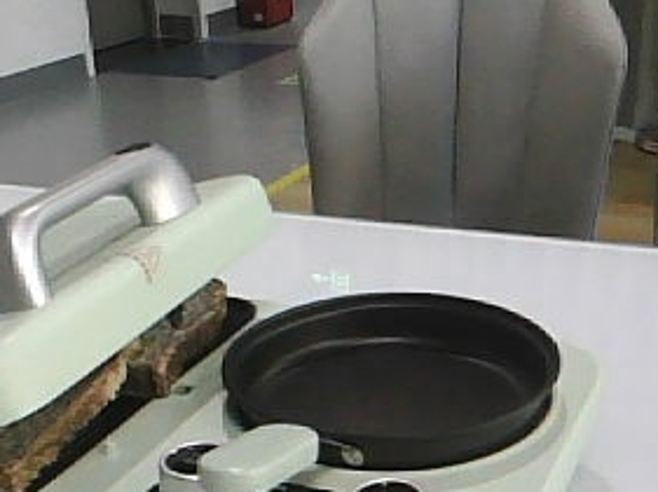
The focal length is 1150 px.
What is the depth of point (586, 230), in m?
1.748
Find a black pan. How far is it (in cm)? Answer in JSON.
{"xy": [410, 383], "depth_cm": 58.1}
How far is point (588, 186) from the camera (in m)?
1.719
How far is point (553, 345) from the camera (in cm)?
56.1
